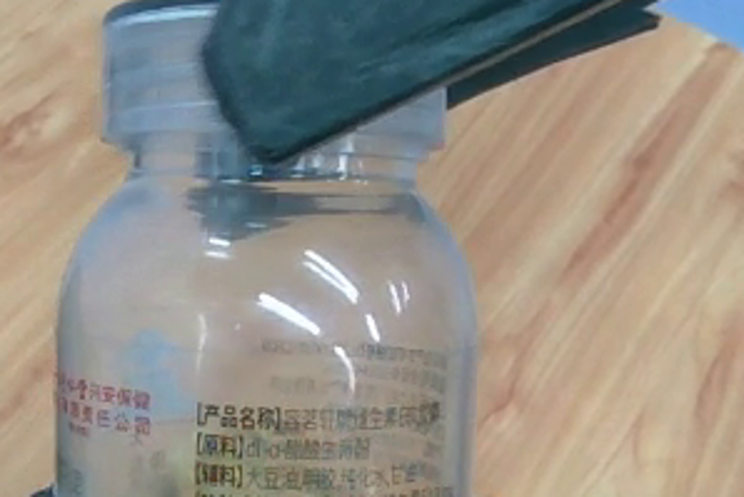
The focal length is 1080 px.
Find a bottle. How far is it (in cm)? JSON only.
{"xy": [268, 305], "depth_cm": 11.1}
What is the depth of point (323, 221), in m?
0.114
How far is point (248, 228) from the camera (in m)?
0.113
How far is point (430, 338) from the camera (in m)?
0.117
